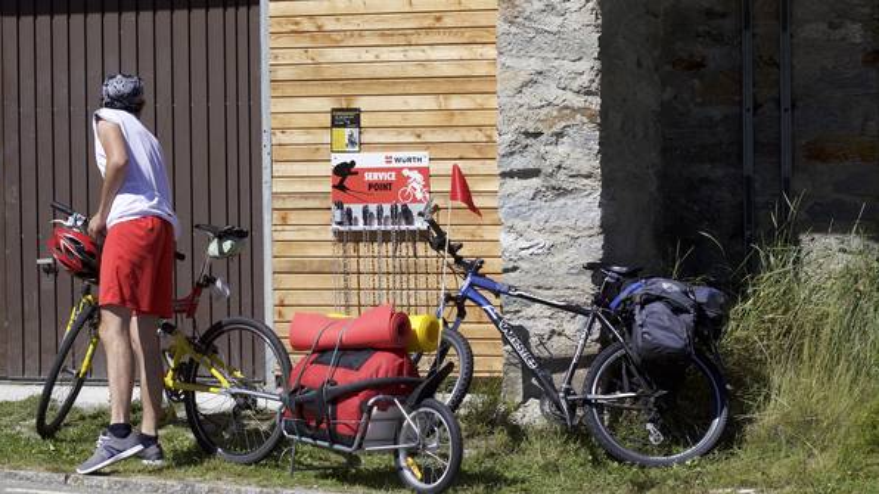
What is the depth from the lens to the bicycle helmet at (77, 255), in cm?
1654.2
